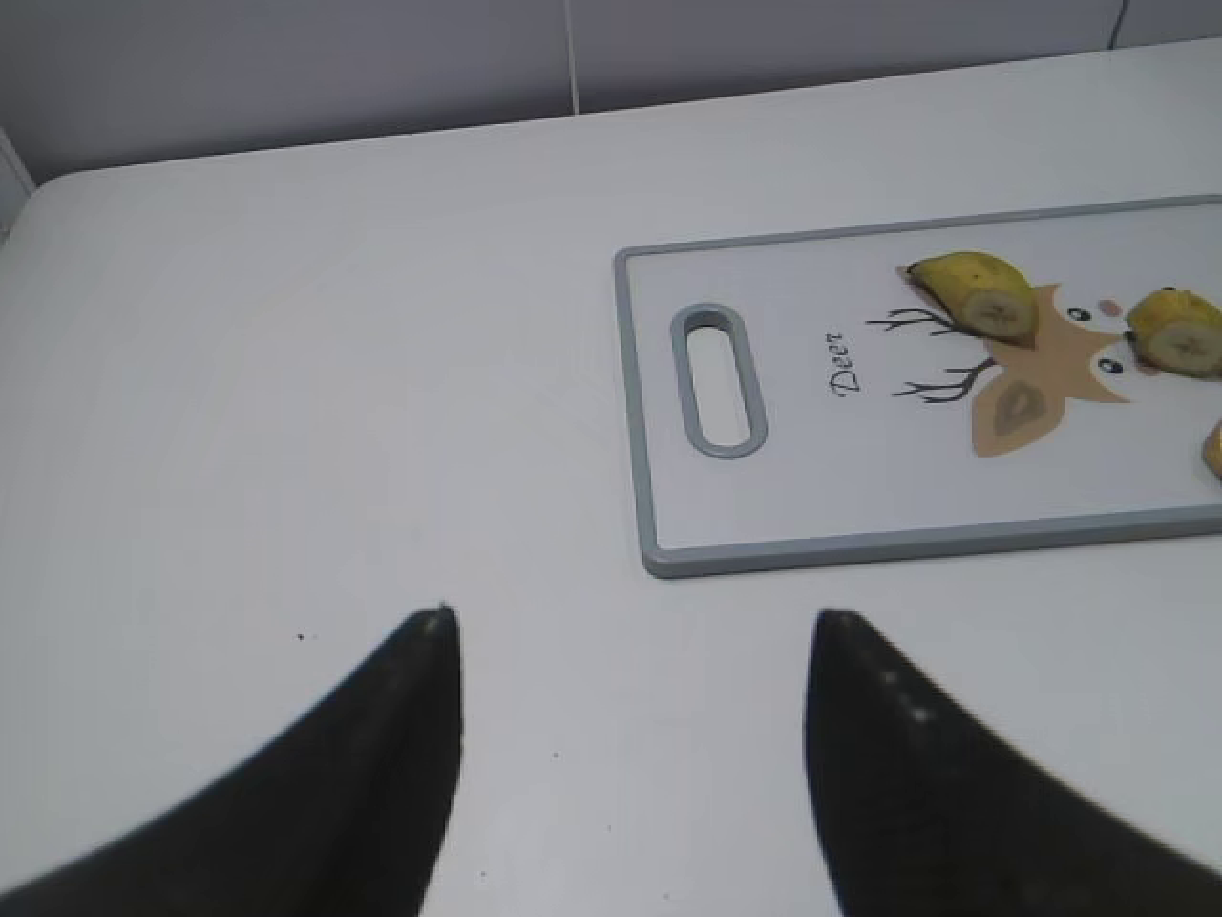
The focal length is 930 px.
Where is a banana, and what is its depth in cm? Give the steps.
Position in the image: (982, 291)
Endpoints: (920, 262), (1038, 321)
Size in pixels = √((1038 − 920)² + (321 − 262)²) = 132 px
Actual size ≈ 7.1 cm
Depth = focal length × actual size ÷ size in pixels = 930 × 7.1 ÷ 132 = 50.0 cm
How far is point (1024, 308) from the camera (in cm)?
47.0
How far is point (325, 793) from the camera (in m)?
0.077
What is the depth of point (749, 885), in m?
0.325
